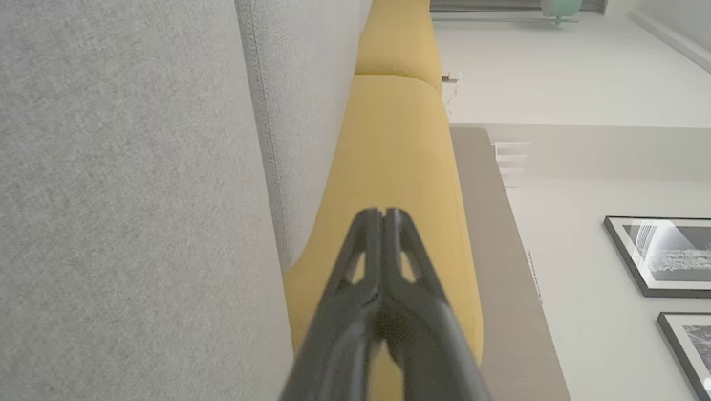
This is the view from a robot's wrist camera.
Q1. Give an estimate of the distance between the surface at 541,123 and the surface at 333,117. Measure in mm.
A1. Estimated: 1398mm.

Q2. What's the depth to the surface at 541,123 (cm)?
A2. I'd estimate 203.2cm.

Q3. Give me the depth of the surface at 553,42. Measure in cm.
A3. Depth: 297.7cm.

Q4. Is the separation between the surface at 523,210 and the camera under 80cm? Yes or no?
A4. No

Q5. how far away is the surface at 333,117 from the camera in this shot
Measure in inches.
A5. Roughly 37.6in from the viewpoint.

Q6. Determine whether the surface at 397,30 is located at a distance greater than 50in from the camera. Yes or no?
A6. Yes

